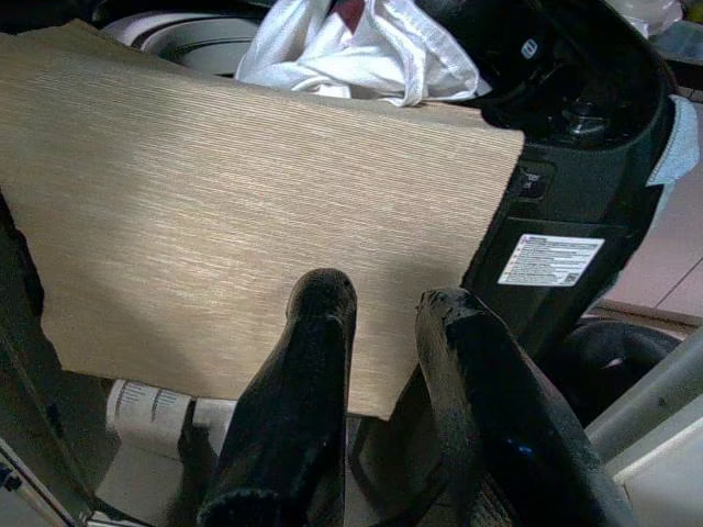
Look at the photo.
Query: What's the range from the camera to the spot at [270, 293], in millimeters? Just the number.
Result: 323
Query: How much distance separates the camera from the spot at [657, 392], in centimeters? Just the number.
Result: 24.6
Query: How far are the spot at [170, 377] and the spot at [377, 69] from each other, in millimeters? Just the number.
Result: 307
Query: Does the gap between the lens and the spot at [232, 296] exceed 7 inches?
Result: Yes
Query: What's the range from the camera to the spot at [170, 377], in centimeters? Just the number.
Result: 39.3
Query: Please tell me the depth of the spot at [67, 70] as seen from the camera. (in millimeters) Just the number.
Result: 247
